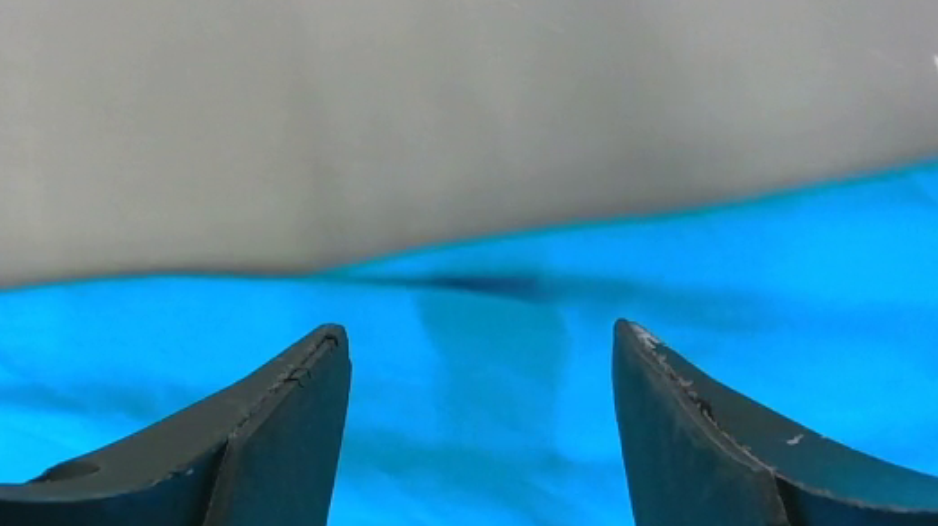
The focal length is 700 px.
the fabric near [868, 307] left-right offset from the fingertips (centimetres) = right by 10.0
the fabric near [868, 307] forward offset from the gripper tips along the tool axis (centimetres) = 2.3
